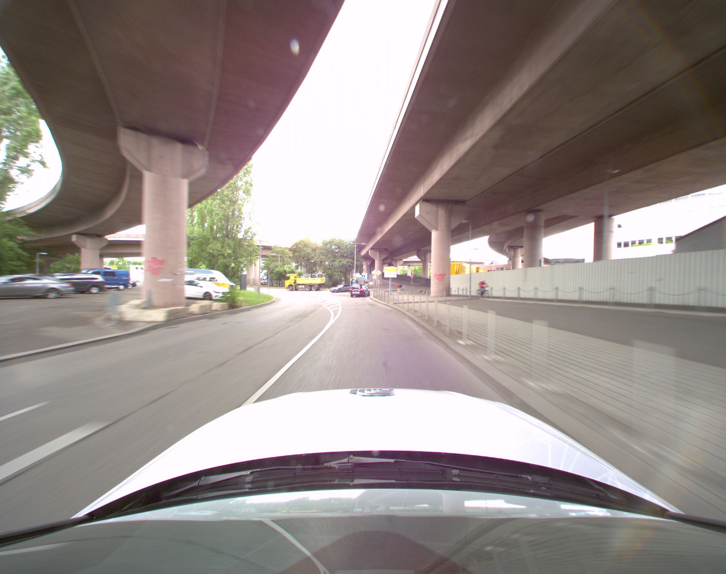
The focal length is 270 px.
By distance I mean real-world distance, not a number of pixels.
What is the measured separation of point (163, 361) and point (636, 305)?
19134mm

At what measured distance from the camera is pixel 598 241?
107ft

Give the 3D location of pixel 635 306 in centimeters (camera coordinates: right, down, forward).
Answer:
(1247, 97, 1269)

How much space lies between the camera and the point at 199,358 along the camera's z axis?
5.85m

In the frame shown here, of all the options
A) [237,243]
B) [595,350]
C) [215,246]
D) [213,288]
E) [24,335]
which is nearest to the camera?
[595,350]

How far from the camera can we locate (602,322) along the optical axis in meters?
9.07

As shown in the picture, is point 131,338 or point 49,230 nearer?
point 131,338

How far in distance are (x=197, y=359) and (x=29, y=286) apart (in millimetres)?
19353

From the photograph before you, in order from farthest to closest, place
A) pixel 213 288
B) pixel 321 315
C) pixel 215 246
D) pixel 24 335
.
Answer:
pixel 215 246 > pixel 213 288 > pixel 321 315 > pixel 24 335

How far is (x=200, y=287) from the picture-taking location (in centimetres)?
2018

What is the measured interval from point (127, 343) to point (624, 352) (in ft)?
39.6

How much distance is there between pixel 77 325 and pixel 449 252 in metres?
26.7

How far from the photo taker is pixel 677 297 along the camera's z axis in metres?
13.3

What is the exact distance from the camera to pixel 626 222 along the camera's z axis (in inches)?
2208

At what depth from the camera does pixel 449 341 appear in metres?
6.72

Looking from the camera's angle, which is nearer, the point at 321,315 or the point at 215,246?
the point at 321,315

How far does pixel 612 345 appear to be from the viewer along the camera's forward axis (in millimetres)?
6111

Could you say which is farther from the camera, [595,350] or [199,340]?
[199,340]

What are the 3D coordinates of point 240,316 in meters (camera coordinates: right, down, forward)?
(-6.61, 1.60, 14.11)

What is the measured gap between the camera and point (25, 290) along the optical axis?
15898 mm

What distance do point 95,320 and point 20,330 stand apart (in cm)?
201

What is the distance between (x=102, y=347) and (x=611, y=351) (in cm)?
1207

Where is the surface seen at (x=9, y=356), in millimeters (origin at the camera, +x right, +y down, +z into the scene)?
(-7831, 1535, 5925)
